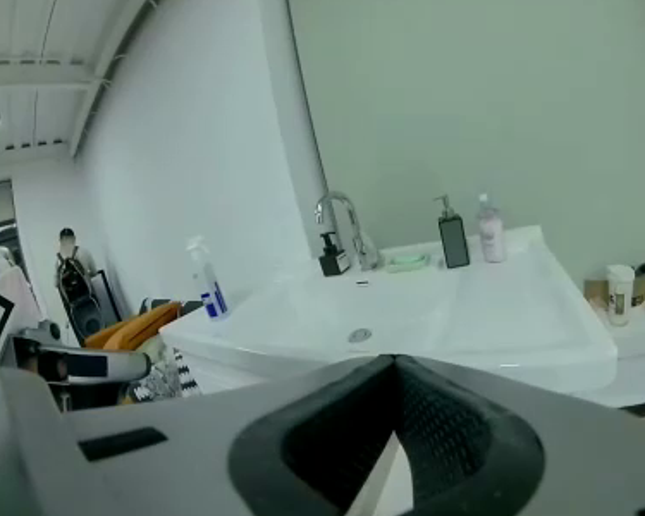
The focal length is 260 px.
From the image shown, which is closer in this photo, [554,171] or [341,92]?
[554,171]

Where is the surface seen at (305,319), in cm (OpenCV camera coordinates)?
(-4.1, 13.8, 60.2)

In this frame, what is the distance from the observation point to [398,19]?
2.317ft

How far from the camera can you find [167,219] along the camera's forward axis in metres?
1.650

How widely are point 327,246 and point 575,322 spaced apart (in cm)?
70.4

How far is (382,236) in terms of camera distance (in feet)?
3.383

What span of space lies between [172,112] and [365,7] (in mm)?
1180

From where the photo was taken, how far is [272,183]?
40.25 inches

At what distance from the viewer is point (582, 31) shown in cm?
36.8

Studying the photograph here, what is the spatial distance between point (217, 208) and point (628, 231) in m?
1.745

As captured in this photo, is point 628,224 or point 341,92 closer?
point 628,224

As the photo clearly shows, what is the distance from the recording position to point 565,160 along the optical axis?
56.4 centimetres

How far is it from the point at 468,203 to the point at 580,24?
774 millimetres

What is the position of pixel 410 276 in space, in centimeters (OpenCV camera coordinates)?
(22.6, 5.1, 65.3)

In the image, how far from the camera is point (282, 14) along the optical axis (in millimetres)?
927

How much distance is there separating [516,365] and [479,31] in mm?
1003

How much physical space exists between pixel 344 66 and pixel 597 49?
37.30 inches

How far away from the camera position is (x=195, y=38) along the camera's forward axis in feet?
3.653

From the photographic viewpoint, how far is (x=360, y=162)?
38.58 inches

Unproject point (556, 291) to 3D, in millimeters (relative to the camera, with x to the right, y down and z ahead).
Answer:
(361, 66, 303)
